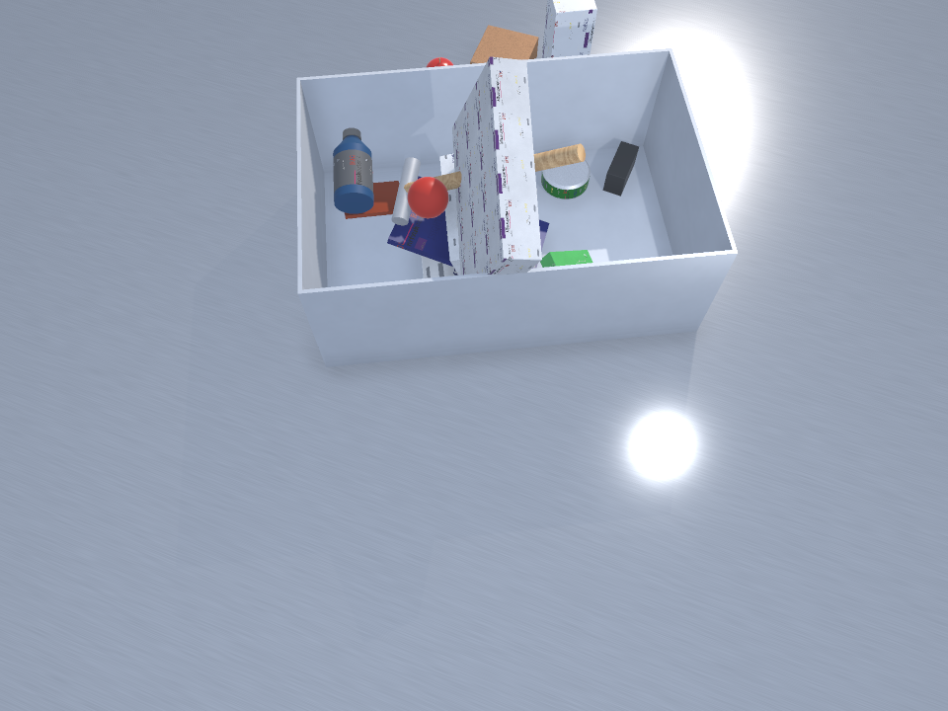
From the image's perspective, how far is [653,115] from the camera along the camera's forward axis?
135.4cm

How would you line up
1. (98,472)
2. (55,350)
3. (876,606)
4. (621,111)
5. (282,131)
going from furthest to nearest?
1. (282,131)
2. (621,111)
3. (55,350)
4. (98,472)
5. (876,606)

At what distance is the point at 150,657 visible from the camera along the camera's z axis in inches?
40.49

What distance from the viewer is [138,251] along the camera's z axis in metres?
1.328

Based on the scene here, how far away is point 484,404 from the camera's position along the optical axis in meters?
1.196

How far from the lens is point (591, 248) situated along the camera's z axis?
132.7 centimetres

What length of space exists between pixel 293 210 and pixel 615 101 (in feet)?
1.939

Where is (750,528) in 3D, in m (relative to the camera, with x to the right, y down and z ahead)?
(0.397, 0.248, 1.107)

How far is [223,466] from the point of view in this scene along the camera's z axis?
115.0 cm

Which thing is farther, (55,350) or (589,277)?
(55,350)

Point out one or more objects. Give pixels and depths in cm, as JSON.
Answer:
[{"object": "box", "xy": [497, 174], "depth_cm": 100.0}, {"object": "bottle", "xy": [353, 174], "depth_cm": 119.8}]

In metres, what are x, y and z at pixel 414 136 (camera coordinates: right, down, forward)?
(-0.104, -0.381, 1.347)

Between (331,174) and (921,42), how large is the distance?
121.1cm

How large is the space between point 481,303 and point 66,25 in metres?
1.144

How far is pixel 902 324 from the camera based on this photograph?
126.1 centimetres

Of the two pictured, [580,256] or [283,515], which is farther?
[580,256]

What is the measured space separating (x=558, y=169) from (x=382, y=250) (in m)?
0.341

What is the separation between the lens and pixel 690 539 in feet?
3.609
